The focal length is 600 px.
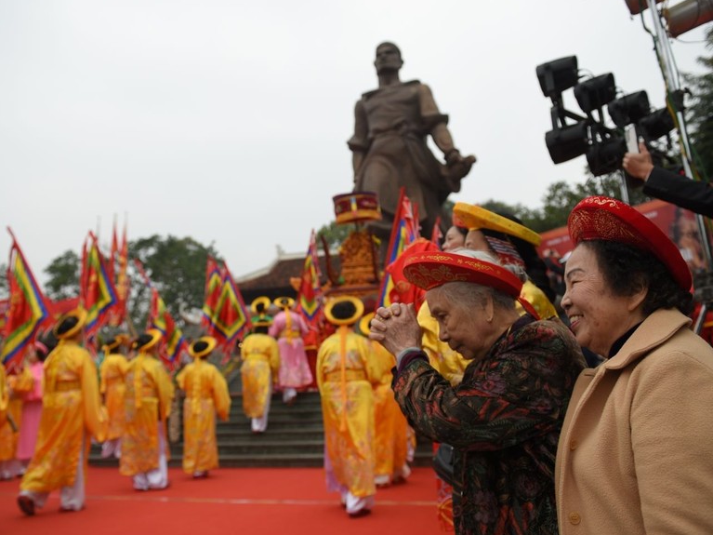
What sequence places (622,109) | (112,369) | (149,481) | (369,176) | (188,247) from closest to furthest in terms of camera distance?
(622,109) < (149,481) < (112,369) < (369,176) < (188,247)

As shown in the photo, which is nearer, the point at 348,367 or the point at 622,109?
the point at 622,109

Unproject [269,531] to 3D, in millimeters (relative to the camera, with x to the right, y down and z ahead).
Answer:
(-721, 2174, 4929)

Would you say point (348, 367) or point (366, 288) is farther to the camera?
point (366, 288)

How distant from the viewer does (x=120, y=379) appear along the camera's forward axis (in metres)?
9.90

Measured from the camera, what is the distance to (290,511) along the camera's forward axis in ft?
18.6

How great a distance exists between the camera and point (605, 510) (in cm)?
122

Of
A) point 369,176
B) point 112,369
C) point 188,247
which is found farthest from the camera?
point 188,247

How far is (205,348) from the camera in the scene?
349 inches

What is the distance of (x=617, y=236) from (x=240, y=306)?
10160 millimetres

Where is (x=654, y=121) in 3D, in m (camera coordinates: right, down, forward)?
(1.61, -0.79, 3.29)

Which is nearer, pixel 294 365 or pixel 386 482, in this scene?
pixel 386 482

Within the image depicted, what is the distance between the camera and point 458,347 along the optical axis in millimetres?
1837

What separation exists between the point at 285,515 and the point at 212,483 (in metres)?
2.61

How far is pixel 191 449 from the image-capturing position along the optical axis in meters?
8.26

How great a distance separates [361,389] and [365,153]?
8.40m

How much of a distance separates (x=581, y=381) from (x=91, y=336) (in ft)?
31.5

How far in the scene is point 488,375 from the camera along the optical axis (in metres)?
1.59

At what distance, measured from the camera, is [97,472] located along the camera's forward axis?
979 cm

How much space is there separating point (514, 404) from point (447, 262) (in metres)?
0.45

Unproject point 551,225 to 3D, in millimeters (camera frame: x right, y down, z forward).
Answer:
(7148, -1534, 22209)

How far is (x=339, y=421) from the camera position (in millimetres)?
5651

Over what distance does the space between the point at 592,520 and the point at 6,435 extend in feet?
33.1
